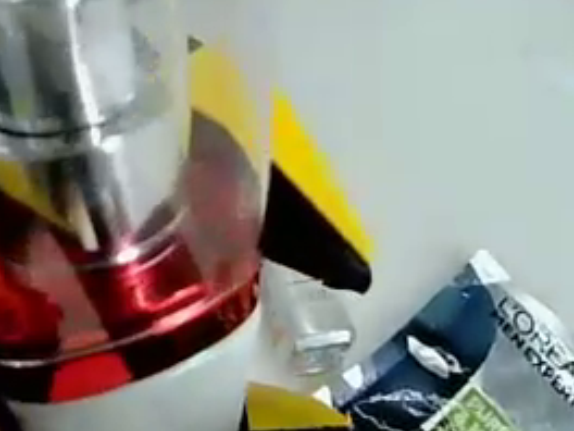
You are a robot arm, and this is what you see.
For this image, determine the depth of pixel (x=451, y=281). (in cm) Number only.
21.2

For this image, determine the depth of pixel (x=381, y=166). (in cm) Number only.
27.7

For this image, determine the depth of pixel (x=279, y=64). (in cm) Number only.
37.4

For this image, determine the depth of pixel (x=272, y=377). (in cm) Number only.
17.7

For this image, determine the depth of pixel (x=444, y=253). (in cm) Number only.
22.7

For this image, determine the depth of pixel (x=477, y=210). (in cm) Number only.
25.2

the depth at pixel (x=496, y=5) (cm)? Number only.
53.7

